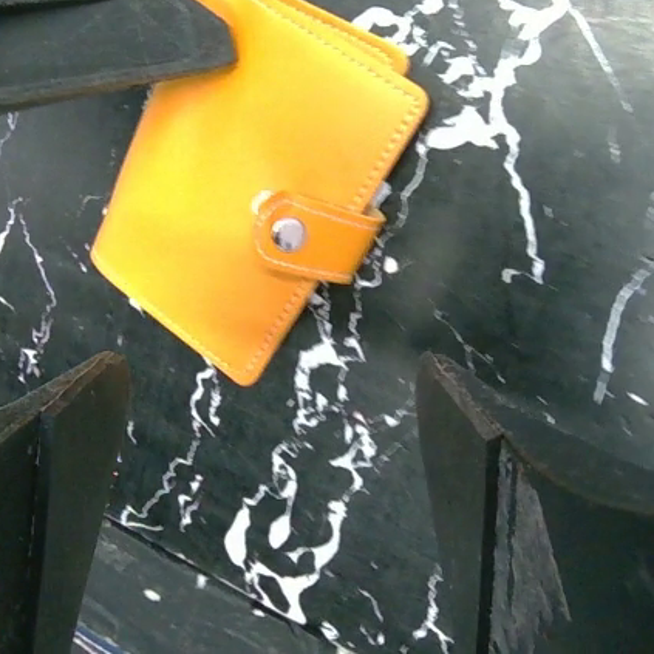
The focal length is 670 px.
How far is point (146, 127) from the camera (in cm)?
20.9
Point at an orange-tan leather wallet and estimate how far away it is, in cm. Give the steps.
Position in the image: (271, 136)
Opposite edges: (194, 348), (322, 11)
Size in pixels = √((322 − 194)² + (348 − 11)²) = 360 px
Actual size ≈ 10.9 cm
Distance from the camera = focal length × actual size ÷ size in pixels = 670 × 10.9 ÷ 360 = 20.3 cm
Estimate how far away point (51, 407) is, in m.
0.107
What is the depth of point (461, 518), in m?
0.113
